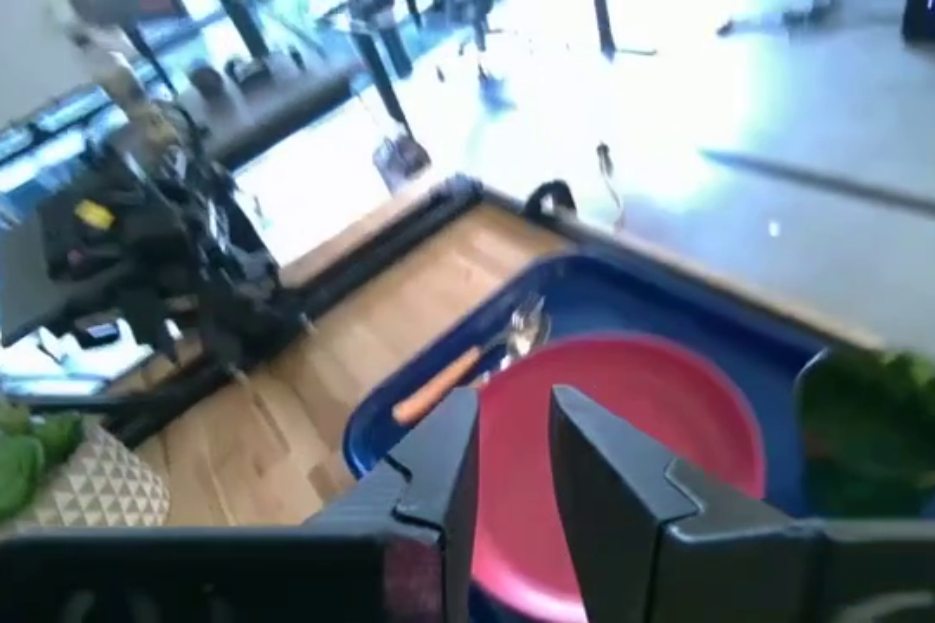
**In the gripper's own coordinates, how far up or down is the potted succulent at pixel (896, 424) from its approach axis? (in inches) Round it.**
Down: 5 in

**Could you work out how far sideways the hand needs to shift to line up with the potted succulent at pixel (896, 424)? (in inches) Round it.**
Right: 10 in

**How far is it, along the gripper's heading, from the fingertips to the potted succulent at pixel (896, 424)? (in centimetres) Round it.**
About 21 cm

